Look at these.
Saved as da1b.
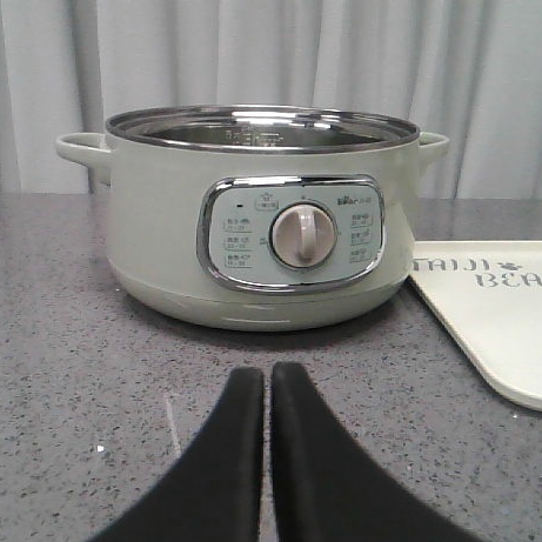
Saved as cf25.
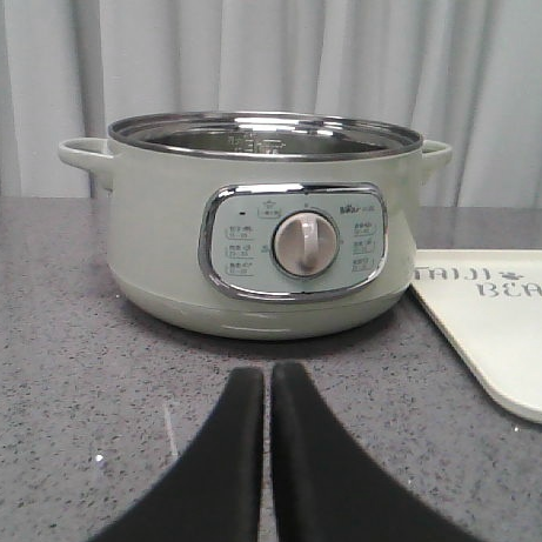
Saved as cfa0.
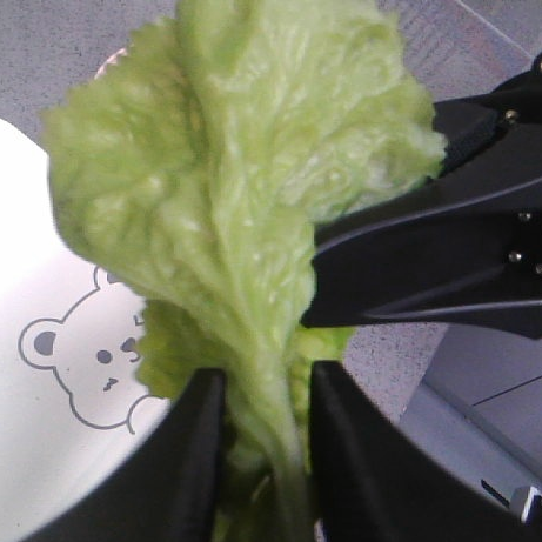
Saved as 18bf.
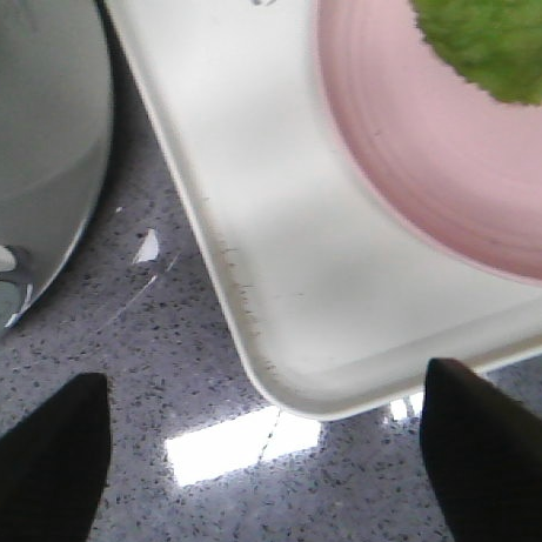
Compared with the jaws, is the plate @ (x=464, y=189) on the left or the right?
Right
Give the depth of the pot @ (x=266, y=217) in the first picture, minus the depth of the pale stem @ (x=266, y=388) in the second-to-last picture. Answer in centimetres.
24.0 cm
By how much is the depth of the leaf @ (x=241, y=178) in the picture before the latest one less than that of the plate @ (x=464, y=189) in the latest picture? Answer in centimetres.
13.5 cm
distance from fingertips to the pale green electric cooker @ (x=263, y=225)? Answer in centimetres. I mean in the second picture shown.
About 23.4 cm
